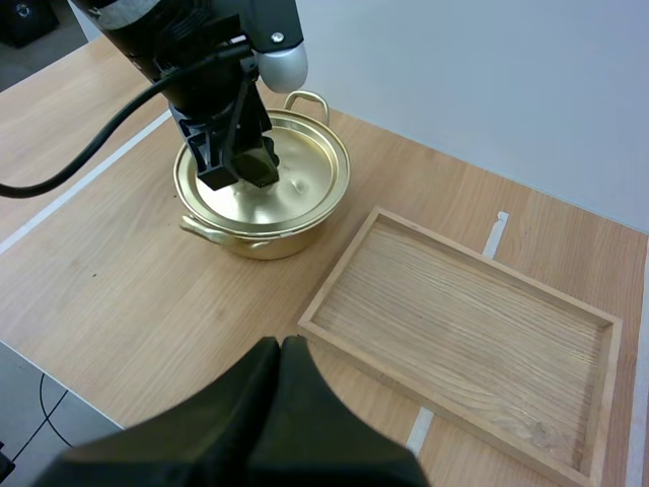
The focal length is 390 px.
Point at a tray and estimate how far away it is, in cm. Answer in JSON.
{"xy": [342, 266], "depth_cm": 38.3}
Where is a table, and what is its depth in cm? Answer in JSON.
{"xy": [123, 305], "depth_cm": 37.4}
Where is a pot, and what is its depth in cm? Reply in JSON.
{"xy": [266, 242], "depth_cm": 35.5}
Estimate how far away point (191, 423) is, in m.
0.063
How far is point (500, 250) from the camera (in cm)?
43.1
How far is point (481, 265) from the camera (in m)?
0.398
